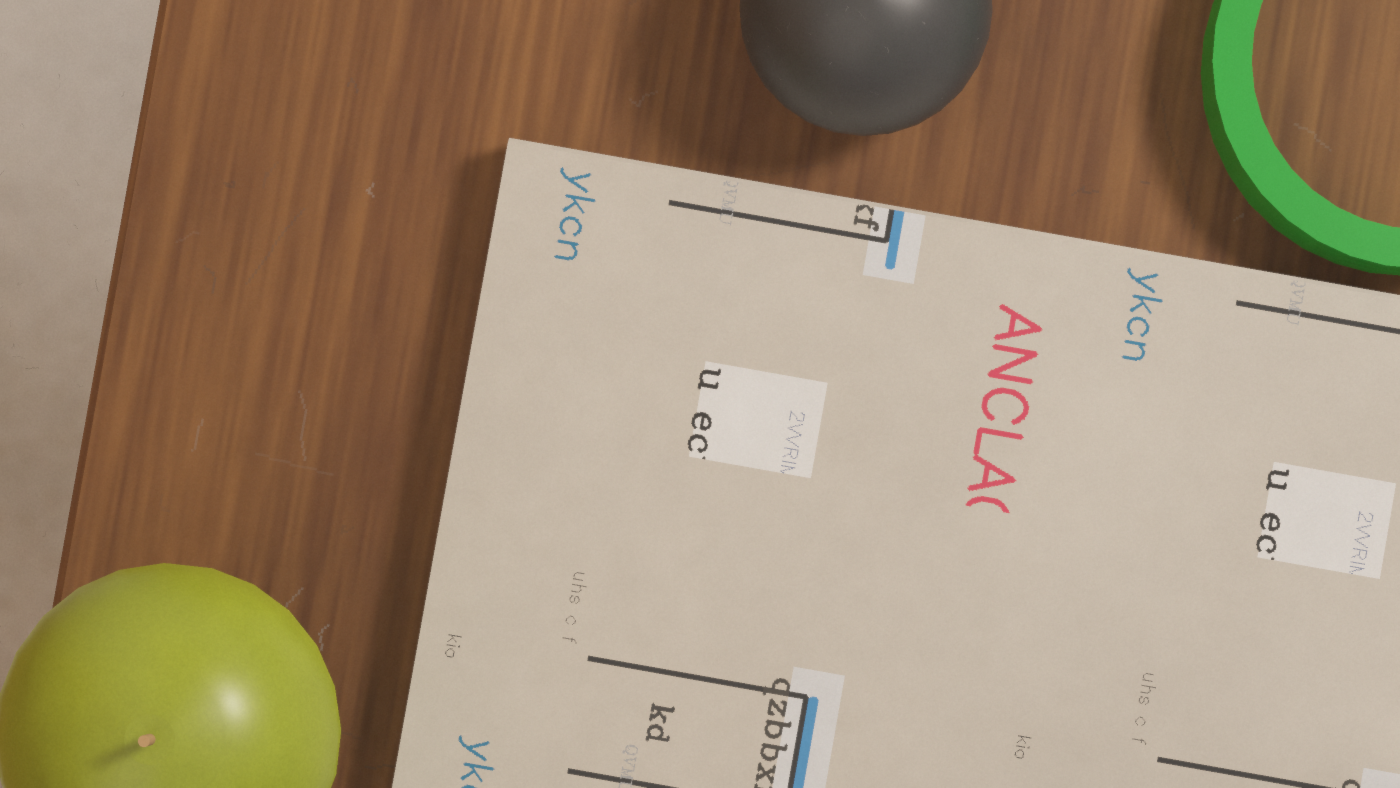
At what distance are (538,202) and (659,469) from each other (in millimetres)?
66

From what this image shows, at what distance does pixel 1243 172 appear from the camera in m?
1.019

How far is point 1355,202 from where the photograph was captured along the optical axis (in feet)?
3.410

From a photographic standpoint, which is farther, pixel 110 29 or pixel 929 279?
pixel 110 29

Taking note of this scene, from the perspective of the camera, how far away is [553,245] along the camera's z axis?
1023mm

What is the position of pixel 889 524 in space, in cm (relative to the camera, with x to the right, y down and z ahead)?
(4.3, 3.0, 102.0)

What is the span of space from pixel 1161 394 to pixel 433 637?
174 millimetres

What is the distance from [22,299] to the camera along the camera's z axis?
5.602 feet

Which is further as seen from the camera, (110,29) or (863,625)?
(110,29)

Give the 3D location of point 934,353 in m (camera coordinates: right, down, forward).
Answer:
(0.053, -0.009, 1.022)

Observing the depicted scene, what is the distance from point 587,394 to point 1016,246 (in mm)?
103

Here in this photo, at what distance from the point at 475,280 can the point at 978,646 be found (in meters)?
0.143

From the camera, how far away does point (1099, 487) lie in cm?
102.0

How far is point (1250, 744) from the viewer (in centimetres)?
101.8

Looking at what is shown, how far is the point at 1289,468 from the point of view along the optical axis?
1021 mm

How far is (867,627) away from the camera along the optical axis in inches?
40.12

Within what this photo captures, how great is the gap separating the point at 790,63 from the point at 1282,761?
19.3 centimetres

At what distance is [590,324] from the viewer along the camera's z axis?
3.353ft

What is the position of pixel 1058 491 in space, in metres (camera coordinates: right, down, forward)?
(0.081, 0.022, 1.020)

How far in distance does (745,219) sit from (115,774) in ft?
0.625
